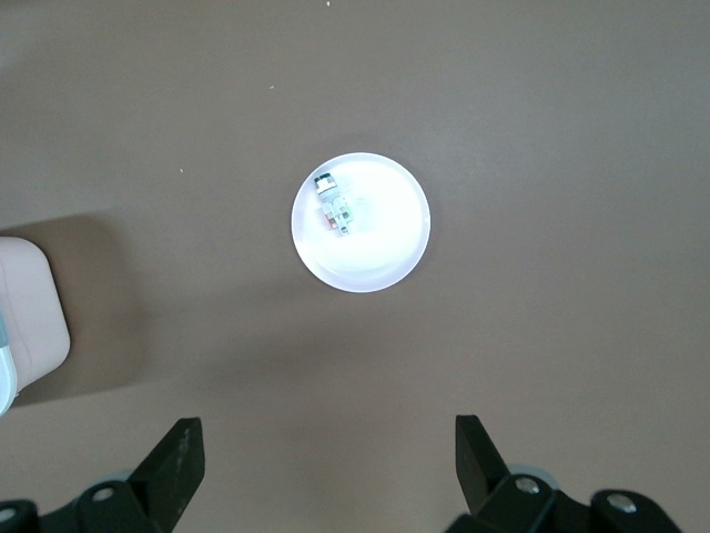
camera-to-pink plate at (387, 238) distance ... 0.584 m
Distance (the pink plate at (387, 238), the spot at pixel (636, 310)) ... 0.356 m
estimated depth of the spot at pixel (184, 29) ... 0.561 m
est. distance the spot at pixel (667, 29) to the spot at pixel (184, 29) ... 0.620 m
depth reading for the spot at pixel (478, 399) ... 0.609 m
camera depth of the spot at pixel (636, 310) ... 0.585 m
